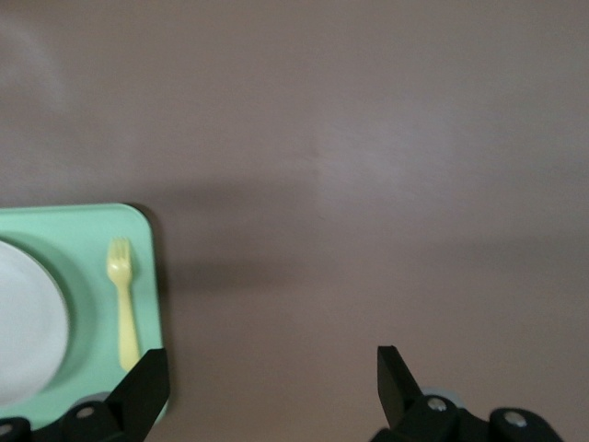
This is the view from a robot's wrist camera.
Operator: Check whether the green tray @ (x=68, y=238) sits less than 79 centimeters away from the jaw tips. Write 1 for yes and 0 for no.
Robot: 1
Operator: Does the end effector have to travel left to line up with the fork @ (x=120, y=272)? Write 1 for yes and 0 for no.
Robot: 1
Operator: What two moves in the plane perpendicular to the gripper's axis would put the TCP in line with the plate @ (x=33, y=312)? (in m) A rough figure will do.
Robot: left 0.29 meters; down 0.07 meters
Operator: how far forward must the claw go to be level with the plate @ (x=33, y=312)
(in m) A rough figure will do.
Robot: 0.24 meters
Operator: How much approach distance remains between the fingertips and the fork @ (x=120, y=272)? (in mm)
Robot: 235 millimeters
